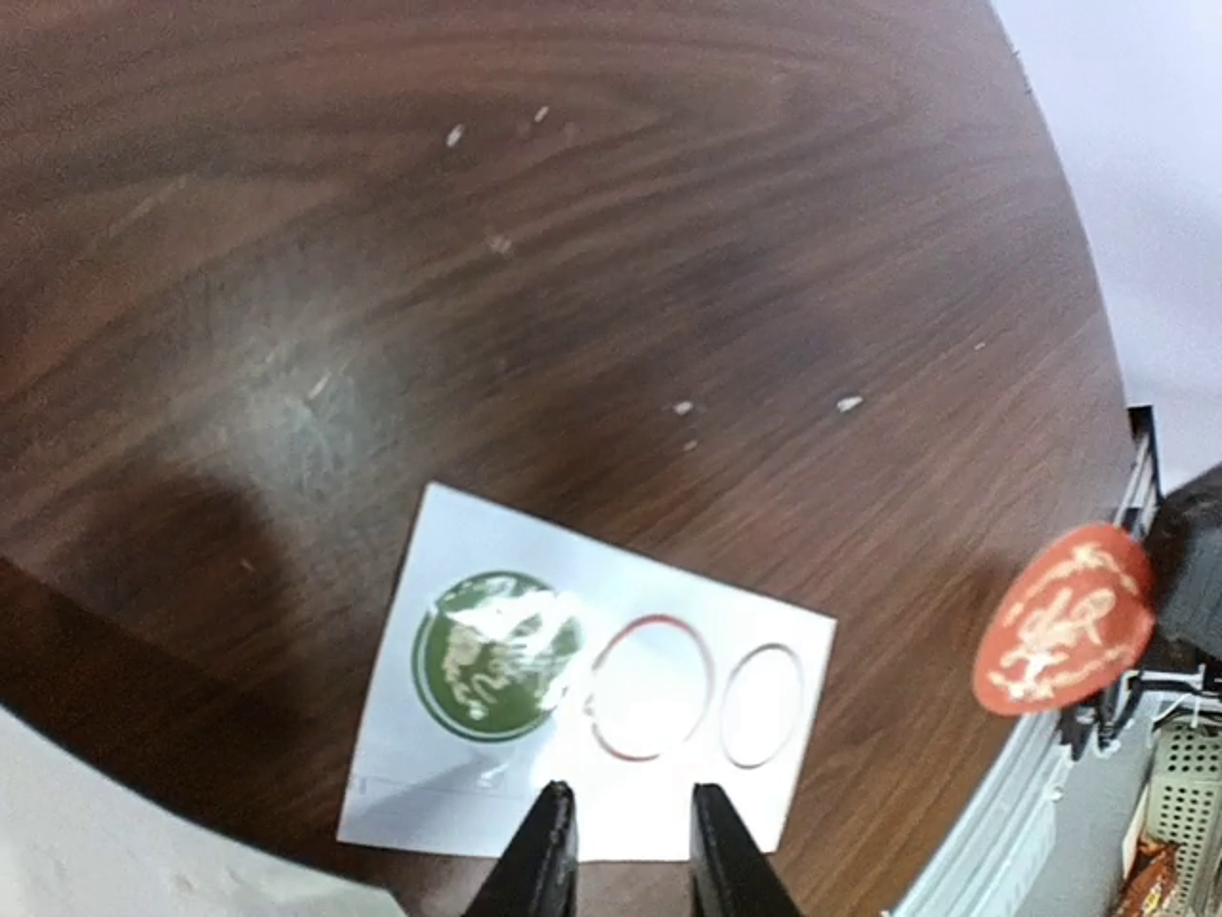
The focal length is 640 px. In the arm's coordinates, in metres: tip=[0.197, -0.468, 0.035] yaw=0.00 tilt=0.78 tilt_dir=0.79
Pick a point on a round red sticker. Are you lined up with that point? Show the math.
Round red sticker: at (1064, 619)
Where the gripper would land if lowered straight down: (547, 758)
Offset right in the picture ≈ 0.027 m
Offset up in the picture ≈ 0.033 m
Picture right, in the arm's axes = (cos(yaw), sin(yaw)) = (cos(0.00), sin(0.00)) = (1.000, 0.000)
Picture up, in the arm's axes = (-sin(yaw), cos(yaw)) = (0.000, 1.000)
Move = offset right × picture right + offset up × picture up = 0.027 × (1.000, 0.000) + 0.033 × (0.000, 1.000) = (0.027, 0.033) m
New position = tip + move = (0.197, -0.468) + (0.027, 0.033) = (0.224, -0.435) m
Distance to move = √(0.027² + 0.033²) = 0.043 m
Lined up (within 0.02 m)? 0.043 ≥ 0.02, so no
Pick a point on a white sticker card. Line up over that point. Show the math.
White sticker card: at (594, 698)
Where the gripper would land if lowered straight down: (547, 758)
Offset right in the picture ≈ 0.010 m
Offset up in the picture ≈ 0.012 m
Picture right, in the arm's axes = (cos(yaw), sin(yaw)) = (cos(0.00), sin(0.00)) = (1.000, 0.000)
Picture up, in the arm's axes = (-sin(yaw), cos(yaw)) = (0.000, 1.000)
Move = offset right × picture right + offset up × picture up = 0.010 × (1.000, 0.000) + 0.012 × (0.000, 1.000) = (0.010, 0.012) m
New position = tip + move = (0.197, -0.468) + (0.010, 0.012) = (0.207, -0.456) m
Distance to move = √(0.010² + 0.012²) = 0.016 m
Lined up before moving (within 0.02 m)? 0.016 < 0.02, so yes
